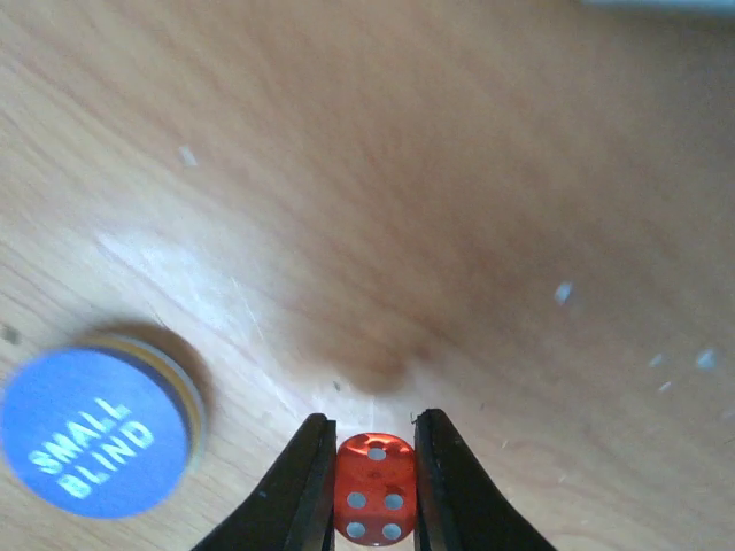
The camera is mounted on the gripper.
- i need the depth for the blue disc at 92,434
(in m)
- 0.108 m
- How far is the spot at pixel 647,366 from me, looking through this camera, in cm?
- 11.3 cm
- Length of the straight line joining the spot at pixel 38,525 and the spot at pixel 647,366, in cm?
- 17.5 cm
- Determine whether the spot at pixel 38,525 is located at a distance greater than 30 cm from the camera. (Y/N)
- N
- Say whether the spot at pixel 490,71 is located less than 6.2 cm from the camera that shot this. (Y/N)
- N
